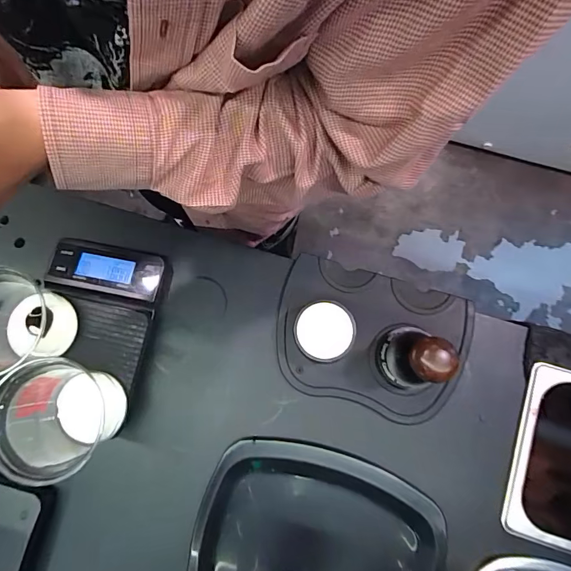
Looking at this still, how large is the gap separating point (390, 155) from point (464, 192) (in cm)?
128.8

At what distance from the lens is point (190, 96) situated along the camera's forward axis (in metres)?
0.258

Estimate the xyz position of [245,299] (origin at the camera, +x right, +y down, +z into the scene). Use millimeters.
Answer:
(-45, 16, 445)

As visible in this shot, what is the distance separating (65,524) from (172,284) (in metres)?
0.272

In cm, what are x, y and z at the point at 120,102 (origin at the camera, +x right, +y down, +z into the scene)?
(-10.3, -11.5, 24.3)

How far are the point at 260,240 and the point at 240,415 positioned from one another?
0.341m

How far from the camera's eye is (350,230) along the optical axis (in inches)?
55.94

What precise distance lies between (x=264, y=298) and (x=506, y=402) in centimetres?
28.4

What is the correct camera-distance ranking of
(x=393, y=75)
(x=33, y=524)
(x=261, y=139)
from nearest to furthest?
(x=393, y=75) → (x=261, y=139) → (x=33, y=524)

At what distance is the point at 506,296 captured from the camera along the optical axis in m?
1.382

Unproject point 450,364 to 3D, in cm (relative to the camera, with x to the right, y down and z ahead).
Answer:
(14.0, 6.7, 33.8)

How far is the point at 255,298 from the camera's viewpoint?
0.445 meters

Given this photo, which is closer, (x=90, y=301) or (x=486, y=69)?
(x=486, y=69)

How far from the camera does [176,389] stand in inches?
17.13

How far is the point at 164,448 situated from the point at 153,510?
61 mm

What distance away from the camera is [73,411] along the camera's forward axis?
0.395 meters

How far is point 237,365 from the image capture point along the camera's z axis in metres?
0.436

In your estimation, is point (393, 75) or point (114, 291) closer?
point (393, 75)

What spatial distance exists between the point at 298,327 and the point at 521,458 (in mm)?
274

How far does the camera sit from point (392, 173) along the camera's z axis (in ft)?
0.923

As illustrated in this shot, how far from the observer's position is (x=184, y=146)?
0.859ft

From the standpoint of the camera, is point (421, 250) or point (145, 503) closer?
point (145, 503)

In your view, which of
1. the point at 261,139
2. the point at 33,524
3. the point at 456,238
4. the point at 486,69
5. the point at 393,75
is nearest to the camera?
the point at 486,69
